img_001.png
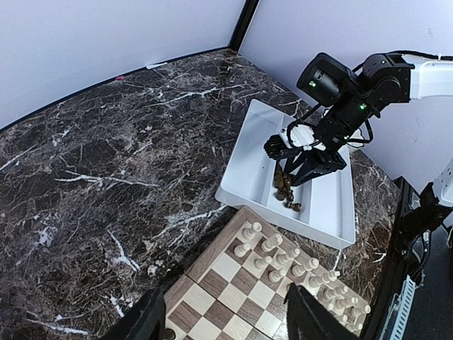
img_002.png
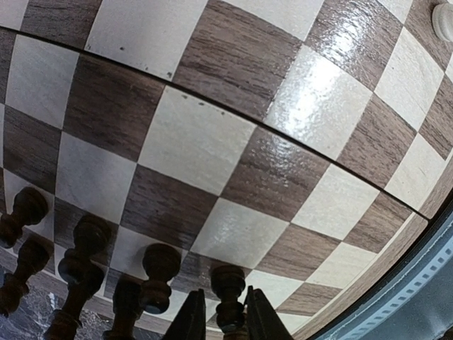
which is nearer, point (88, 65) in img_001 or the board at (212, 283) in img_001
the board at (212, 283) in img_001
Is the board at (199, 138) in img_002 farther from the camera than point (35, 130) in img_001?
no
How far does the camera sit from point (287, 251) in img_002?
9.8 cm
